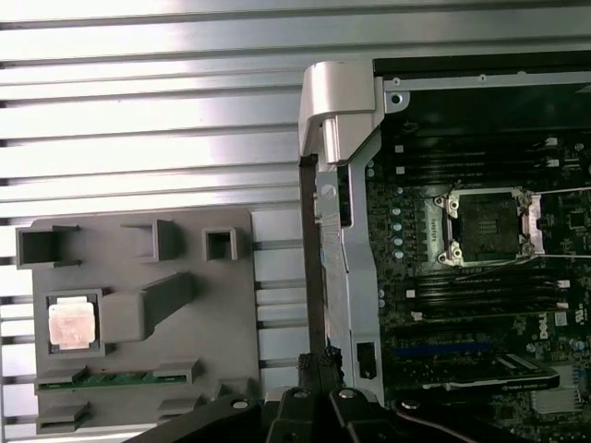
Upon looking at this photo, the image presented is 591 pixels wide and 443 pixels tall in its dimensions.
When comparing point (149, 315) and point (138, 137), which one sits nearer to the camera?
point (149, 315)

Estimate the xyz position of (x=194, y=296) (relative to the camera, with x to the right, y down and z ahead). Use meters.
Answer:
(-0.099, 0.070, 0.363)

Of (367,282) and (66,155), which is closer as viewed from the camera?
(367,282)

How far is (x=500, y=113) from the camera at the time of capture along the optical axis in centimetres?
27.8

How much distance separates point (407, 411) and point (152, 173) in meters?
0.336

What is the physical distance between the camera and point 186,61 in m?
0.372

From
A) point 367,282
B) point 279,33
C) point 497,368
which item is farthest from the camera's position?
point 279,33

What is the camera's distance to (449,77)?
205 mm

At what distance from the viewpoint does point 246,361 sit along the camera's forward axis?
1.190 ft

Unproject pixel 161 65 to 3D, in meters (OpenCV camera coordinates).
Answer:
(-0.136, -0.165, 0.372)

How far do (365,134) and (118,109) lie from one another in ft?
0.925

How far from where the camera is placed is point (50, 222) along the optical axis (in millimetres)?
362

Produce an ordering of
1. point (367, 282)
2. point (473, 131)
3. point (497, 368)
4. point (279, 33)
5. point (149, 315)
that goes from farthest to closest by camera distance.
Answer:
point (279, 33)
point (473, 131)
point (497, 368)
point (149, 315)
point (367, 282)

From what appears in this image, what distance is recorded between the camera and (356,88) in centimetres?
20.3

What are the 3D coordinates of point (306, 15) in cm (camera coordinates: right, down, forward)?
(1.2, -21.8, 37.4)

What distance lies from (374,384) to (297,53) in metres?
0.319

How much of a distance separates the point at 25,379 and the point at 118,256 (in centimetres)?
15.8

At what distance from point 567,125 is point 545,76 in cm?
18.5

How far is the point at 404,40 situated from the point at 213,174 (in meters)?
0.240

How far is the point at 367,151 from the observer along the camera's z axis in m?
0.219

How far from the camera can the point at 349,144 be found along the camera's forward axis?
0.207 metres

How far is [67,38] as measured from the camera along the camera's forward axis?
37.1 cm

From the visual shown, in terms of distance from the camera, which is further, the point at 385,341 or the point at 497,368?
the point at 385,341
